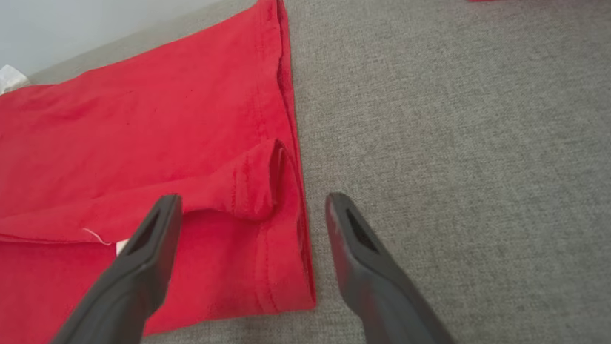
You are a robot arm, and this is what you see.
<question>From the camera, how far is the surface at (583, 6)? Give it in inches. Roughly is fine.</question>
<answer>7 inches.</answer>
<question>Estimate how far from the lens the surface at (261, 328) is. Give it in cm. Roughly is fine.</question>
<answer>The surface at (261, 328) sits about 13 centimeters away.</answer>
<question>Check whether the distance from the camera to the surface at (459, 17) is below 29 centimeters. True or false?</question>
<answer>True</answer>
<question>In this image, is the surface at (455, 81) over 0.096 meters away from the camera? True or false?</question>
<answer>True</answer>
